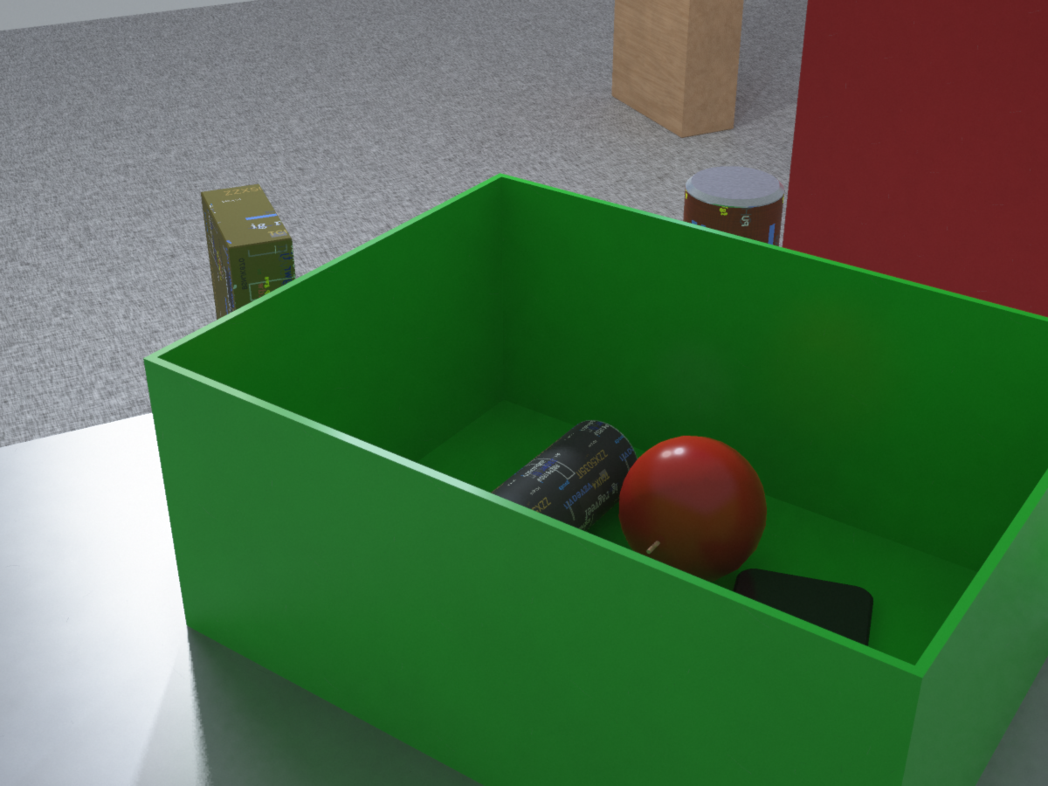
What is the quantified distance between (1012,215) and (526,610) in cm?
208.2

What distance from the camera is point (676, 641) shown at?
547mm

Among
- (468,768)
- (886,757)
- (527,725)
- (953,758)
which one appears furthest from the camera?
(468,768)

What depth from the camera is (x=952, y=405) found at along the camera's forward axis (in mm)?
767

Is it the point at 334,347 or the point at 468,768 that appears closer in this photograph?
the point at 468,768

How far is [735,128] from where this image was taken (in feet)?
13.101

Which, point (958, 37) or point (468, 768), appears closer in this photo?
point (468, 768)

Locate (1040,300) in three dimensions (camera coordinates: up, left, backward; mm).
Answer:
(162, -909, -2427)

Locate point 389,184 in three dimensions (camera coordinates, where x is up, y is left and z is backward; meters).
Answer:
(0.547, 0.352, -3.627)

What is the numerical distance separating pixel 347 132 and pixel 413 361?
3.218 meters

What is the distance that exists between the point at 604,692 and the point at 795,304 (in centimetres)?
30.4

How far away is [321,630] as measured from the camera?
69.1 centimetres

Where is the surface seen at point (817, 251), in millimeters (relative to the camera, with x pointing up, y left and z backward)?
(308, -636, -2996)

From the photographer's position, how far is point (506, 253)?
912 millimetres

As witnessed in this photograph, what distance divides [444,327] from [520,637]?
32.2cm

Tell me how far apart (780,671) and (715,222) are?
550 millimetres

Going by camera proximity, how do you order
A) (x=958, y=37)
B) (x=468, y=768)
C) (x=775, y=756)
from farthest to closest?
(x=958, y=37) > (x=468, y=768) > (x=775, y=756)

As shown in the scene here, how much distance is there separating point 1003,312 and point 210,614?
1.487 feet

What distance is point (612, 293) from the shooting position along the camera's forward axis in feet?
2.868

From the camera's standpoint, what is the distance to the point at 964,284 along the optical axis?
259.5 cm

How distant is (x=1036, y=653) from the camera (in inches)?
27.76

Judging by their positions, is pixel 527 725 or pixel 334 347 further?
pixel 334 347

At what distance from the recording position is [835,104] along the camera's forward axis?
2826 millimetres
